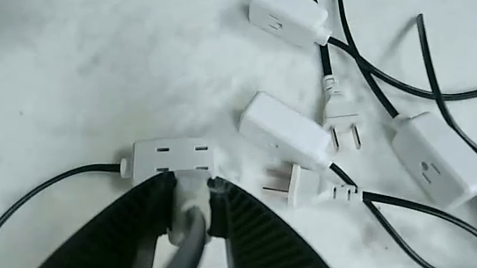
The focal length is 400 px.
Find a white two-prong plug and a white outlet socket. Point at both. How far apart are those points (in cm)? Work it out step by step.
White two-prong plug: pixel (188, 210), depth ≈ 12.3 cm
White outlet socket: pixel (170, 157), depth ≈ 22.0 cm
Offset across the image ≈ 1.4 cm
Depth offset = 22.0 − 12.3 = 9.7 cm
Distance = √(offset across the image² + depth offset²) = √(1.4² + 9.7²) = 9.8 cm
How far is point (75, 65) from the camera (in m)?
0.268
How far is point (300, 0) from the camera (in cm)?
26.1
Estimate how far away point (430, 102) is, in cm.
25.1
